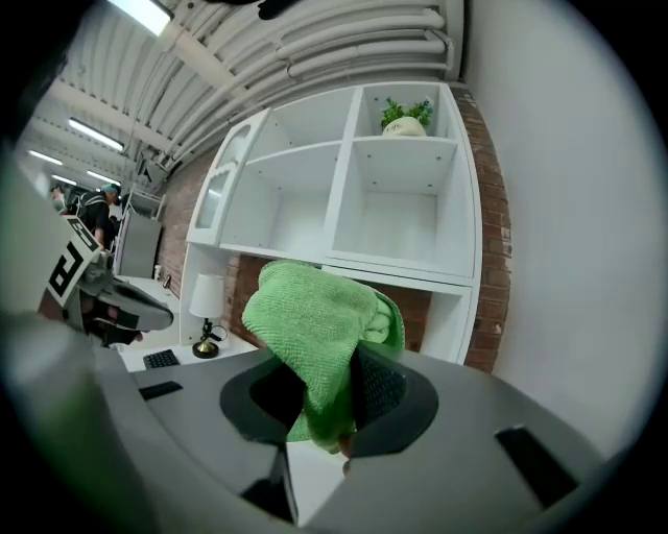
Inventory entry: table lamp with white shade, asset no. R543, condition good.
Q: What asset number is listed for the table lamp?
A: Asset no. R543
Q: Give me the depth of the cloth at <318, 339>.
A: Around 3.3 inches.
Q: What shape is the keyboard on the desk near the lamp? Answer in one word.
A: Rectangular
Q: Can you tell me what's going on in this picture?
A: A gripper holds a green cloth in front of a white shelving unit with a potted plant and a lamp nearby, in a room with exposed ceiling pipes and people off to the left.
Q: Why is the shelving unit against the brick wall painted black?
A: The shelving unit is actually white, not black.
